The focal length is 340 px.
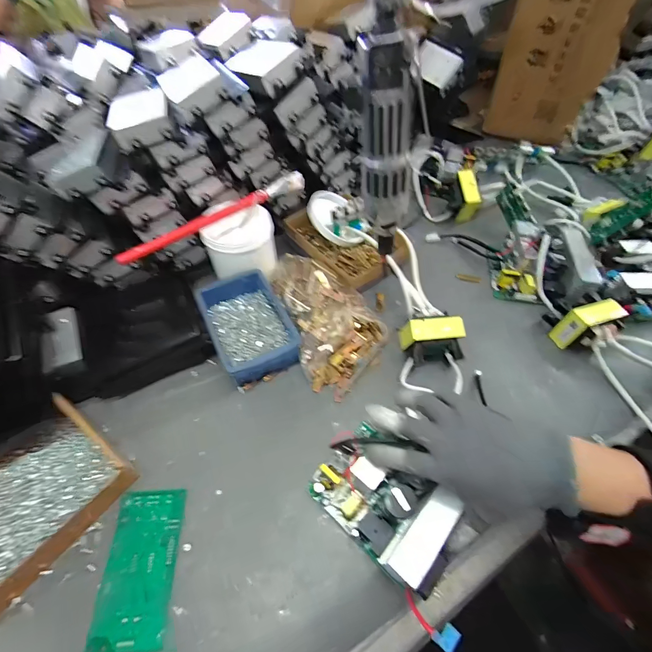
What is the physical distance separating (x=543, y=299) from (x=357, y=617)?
0.43 meters

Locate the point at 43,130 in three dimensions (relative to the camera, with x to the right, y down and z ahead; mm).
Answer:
(-361, -251, 432)

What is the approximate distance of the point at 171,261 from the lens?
1.654 ft

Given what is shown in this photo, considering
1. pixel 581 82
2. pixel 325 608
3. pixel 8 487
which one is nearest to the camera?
pixel 325 608

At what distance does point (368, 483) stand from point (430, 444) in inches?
2.67

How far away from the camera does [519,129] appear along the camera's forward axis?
0.76 metres

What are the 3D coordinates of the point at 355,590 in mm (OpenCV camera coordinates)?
(27, 239, 304)

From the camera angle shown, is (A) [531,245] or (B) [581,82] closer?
(A) [531,245]

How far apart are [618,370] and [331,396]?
1.167 feet

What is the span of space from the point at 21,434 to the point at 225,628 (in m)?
0.30

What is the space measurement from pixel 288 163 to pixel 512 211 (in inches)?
14.83

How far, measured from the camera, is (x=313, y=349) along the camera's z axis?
1.403ft

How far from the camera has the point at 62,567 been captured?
31.2 centimetres

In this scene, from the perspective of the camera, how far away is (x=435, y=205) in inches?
23.96

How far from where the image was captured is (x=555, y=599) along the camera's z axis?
34.79 inches

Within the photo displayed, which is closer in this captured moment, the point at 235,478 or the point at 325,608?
the point at 325,608

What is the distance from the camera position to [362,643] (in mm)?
287

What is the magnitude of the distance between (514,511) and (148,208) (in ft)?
1.69

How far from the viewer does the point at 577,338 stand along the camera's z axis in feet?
1.41

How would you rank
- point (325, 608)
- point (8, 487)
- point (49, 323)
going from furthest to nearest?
point (49, 323), point (8, 487), point (325, 608)

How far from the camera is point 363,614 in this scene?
0.29m

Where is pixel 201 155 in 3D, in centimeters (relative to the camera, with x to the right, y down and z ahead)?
(-16.0, -21.9, 43.4)

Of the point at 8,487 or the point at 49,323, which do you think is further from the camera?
the point at 49,323
